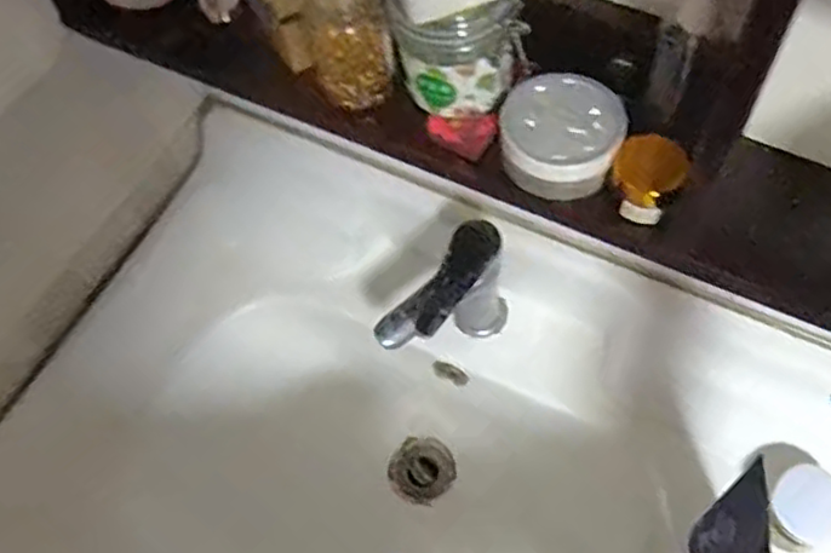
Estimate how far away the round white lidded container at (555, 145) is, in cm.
49.7
